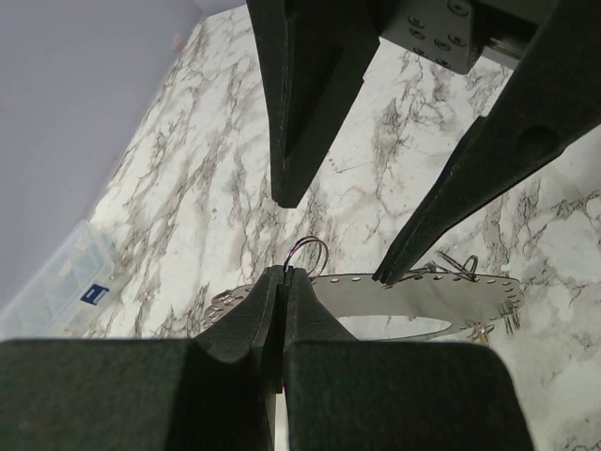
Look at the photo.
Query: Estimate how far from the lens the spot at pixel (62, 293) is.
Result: 49 centimeters.
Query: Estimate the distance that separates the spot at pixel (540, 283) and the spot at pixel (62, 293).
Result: 55 centimeters.
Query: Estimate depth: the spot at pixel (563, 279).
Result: 27 centimeters.
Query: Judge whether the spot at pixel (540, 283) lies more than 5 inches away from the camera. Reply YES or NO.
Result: YES.
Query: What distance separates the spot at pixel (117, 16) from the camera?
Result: 66 centimeters.
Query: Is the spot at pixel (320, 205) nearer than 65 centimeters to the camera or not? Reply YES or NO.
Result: YES.
